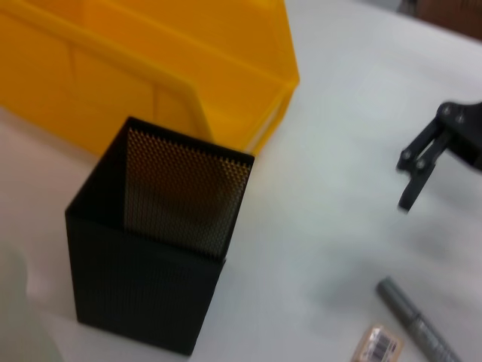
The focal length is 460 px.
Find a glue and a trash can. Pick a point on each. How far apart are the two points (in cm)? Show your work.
Glue: at (419, 324), depth: about 31.3 cm
Trash can: at (151, 68), depth: about 26.3 cm
Gap across the image: about 23.6 cm
Depth gap = 31.3 - 26.3 = 5.0 cm
Total distance = sqrt(gap across the image^2 + depth gap^2) = sqrt(23.6^2 + 5.0^2) = 24.1 cm
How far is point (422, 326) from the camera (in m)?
0.313
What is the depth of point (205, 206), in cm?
28.0
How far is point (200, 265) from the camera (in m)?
0.202
